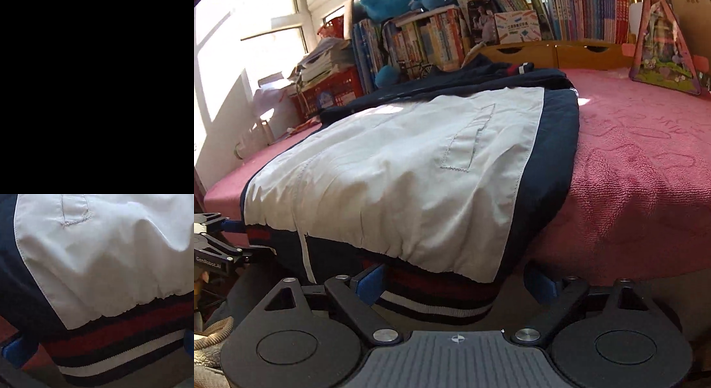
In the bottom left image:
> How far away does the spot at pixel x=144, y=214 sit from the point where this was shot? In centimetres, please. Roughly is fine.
The spot at pixel x=144, y=214 sits about 12 centimetres away.
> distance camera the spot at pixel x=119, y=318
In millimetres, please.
It's roughly 125 millimetres from the lens.
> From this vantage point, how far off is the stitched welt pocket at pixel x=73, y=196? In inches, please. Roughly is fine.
Depth: 6 inches.
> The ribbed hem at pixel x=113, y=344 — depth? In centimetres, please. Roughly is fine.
I'd say 13 centimetres.
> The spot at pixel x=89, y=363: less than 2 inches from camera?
Nope
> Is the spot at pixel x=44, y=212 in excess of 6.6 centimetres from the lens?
Yep
